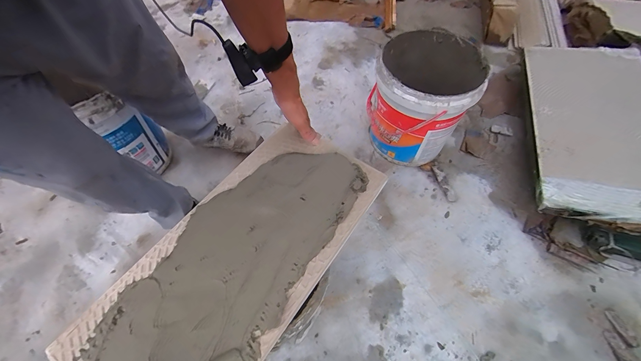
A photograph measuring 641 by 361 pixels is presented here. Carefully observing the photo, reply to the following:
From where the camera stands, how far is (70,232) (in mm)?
916

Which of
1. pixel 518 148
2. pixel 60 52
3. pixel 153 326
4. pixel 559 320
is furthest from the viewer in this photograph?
pixel 518 148

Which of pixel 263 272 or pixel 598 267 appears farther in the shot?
pixel 598 267

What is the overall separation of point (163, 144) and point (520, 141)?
133.0cm

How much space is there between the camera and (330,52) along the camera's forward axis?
1.439 m

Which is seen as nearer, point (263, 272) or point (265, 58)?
point (265, 58)

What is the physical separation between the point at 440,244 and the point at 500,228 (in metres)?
0.210

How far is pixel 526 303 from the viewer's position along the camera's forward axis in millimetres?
787

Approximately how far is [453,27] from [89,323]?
81.26 inches

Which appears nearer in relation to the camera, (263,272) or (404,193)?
(263,272)

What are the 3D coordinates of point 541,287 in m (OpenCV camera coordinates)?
(0.626, 0.304, 0.805)

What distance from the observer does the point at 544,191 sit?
2.754ft

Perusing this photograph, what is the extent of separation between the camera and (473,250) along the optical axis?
87.4 centimetres

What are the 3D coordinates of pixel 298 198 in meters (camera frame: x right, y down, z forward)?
(-0.043, 0.035, 0.559)

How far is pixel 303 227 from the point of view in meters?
0.522

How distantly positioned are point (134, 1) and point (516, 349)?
44.50 inches

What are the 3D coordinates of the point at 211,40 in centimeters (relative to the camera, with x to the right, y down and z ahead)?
(-56.0, -71.7, 145.7)

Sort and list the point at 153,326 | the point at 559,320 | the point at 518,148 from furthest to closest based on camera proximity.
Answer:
the point at 518,148 > the point at 559,320 > the point at 153,326

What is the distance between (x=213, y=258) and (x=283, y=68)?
0.349 meters

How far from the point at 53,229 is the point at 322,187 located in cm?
95.6

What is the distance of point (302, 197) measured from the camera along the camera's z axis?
0.557 metres

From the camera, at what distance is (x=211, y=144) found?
1020 millimetres

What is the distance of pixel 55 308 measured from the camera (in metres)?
0.805
